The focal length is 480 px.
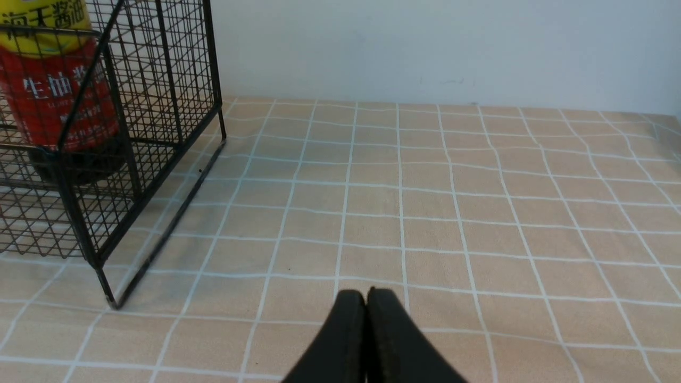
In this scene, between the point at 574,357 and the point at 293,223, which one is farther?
the point at 293,223

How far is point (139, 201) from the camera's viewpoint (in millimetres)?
334

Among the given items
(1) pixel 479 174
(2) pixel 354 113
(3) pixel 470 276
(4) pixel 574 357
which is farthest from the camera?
(2) pixel 354 113

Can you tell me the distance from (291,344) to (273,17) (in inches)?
14.68

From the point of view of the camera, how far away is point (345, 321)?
0.10 metres

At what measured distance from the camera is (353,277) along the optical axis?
34.7 centimetres

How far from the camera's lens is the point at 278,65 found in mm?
562

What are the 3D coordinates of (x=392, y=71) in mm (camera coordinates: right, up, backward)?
(48, 150, -559)

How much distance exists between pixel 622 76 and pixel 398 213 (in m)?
0.34

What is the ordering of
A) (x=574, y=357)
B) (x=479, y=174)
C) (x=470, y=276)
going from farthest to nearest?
(x=479, y=174) → (x=470, y=276) → (x=574, y=357)

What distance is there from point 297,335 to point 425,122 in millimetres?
317

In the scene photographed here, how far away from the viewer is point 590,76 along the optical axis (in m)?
0.55

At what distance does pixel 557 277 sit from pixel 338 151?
9.25 inches

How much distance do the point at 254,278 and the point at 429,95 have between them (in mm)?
337

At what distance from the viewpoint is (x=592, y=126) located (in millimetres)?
544

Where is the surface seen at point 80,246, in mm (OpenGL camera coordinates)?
(-160, -28, -288)

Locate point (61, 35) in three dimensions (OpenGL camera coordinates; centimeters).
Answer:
(-17.4, 9.9, -29.2)

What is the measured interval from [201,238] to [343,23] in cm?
29.2

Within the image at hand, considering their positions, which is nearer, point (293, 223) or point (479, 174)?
point (293, 223)

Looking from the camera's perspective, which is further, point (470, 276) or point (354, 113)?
point (354, 113)

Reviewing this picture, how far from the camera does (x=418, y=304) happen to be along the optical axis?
0.33 m

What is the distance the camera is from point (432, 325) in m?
0.32

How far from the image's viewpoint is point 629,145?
512 mm
